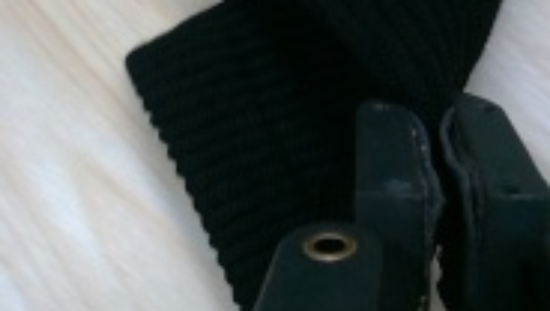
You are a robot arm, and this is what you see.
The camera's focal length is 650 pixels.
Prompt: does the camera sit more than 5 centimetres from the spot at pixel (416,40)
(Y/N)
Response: Y.

